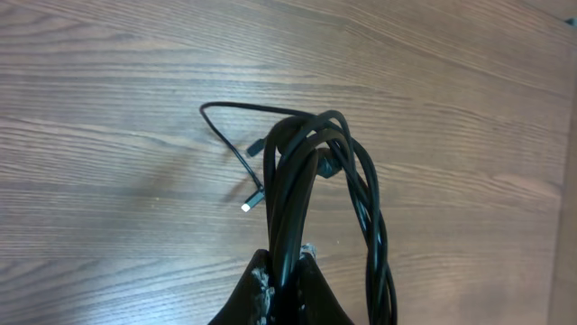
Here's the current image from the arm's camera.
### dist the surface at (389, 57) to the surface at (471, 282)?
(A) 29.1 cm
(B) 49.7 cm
B

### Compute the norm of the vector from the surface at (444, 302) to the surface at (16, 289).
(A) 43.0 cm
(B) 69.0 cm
B

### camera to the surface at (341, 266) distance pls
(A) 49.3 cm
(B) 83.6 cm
A

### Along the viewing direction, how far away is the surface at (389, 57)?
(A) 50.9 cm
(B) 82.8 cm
A

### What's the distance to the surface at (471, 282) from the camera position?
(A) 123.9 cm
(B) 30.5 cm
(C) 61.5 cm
C

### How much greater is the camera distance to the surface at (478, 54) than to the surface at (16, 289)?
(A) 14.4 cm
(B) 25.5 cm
B

